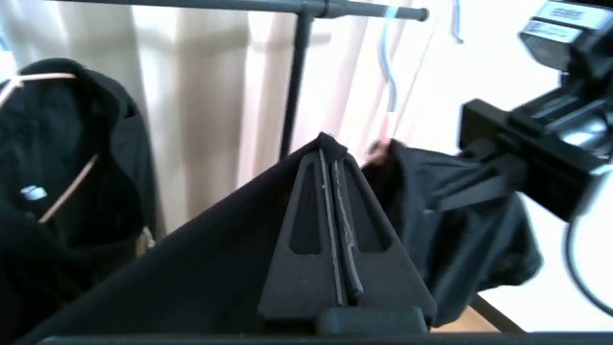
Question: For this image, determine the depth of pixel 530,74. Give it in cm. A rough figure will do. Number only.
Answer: 98

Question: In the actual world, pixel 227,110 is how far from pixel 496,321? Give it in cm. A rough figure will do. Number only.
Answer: 143

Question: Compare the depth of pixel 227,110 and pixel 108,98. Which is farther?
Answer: pixel 227,110

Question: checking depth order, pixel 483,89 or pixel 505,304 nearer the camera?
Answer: pixel 483,89

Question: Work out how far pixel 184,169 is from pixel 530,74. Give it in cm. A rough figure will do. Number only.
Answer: 108

